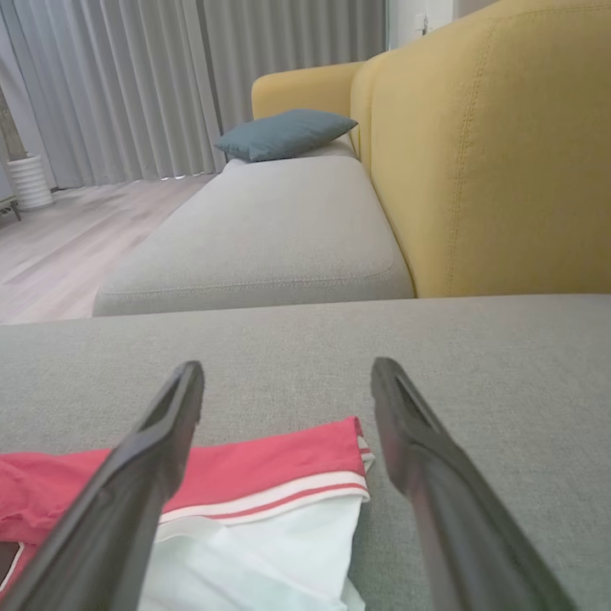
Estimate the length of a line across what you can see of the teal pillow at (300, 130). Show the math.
Real size ≈ 53.4 cm
Endpoints: (224, 152), (347, 117)
Size in pixels = √((347 − 224)² + (152 − 117)²) = 128 px
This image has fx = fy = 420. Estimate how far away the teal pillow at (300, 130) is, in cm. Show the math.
Distance from the camera = focal length × real size / size in pixels = 420 × 53.4 / 128 = 175.2 cm
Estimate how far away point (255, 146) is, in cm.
162.2
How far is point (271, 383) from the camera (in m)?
0.358
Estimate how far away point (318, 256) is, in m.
0.699
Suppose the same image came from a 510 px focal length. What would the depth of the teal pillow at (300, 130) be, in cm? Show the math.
Distance from the camera = focal length × real size / size in pixels = 510 × 53.4 / 128 = 212.8 cm
